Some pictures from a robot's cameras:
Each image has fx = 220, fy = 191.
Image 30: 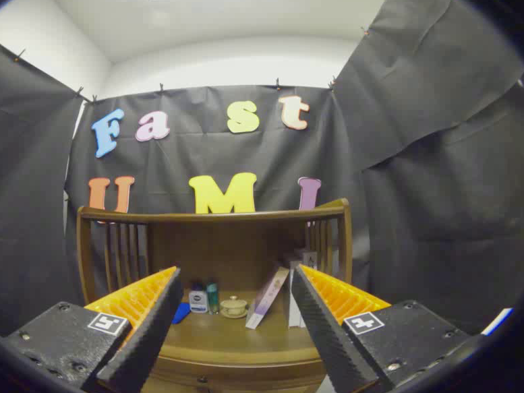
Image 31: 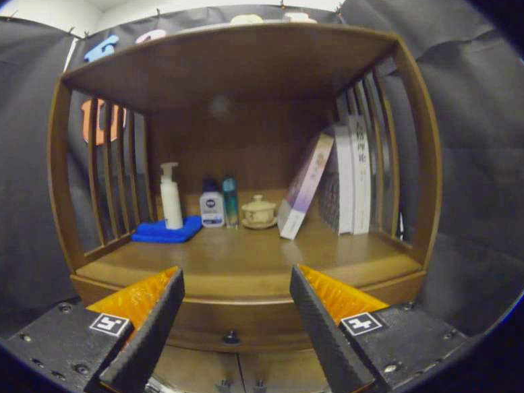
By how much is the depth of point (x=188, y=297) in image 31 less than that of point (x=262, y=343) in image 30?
19.6 cm
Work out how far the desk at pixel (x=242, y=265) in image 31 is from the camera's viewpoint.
about 33.1 cm
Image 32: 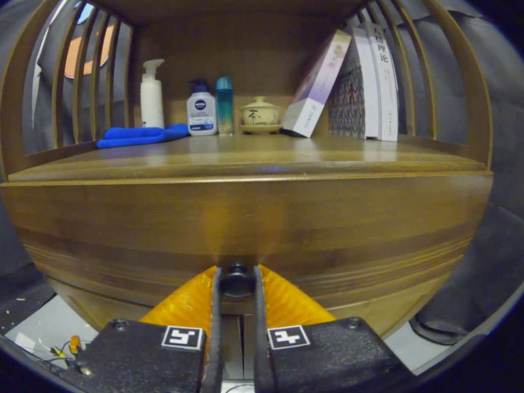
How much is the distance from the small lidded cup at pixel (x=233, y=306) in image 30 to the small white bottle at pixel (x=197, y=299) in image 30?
about 12.1 cm
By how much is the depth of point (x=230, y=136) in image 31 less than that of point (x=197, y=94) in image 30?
71.5 cm
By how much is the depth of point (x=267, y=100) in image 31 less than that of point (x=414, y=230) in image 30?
20.3 cm
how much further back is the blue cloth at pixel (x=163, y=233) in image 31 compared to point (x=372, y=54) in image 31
about 18.7 cm
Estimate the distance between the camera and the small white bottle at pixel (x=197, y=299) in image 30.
about 61.2 cm
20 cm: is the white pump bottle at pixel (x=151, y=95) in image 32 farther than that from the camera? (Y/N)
Y
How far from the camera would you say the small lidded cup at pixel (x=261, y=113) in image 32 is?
about 36.6 cm
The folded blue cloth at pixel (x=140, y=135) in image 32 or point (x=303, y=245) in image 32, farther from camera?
the folded blue cloth at pixel (x=140, y=135) in image 32
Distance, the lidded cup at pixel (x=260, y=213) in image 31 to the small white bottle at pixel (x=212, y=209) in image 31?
about 12.6 cm
